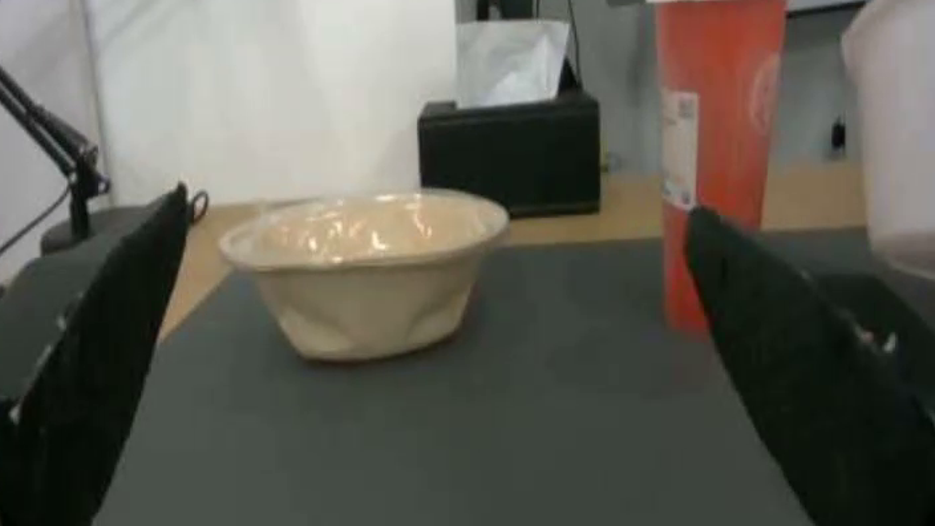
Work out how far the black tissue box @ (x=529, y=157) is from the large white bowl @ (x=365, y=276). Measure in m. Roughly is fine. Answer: 0.35
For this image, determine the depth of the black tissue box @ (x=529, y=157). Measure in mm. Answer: 711
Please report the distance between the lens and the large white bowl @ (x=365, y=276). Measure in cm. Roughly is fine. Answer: 42
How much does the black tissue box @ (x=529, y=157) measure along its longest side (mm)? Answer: 199
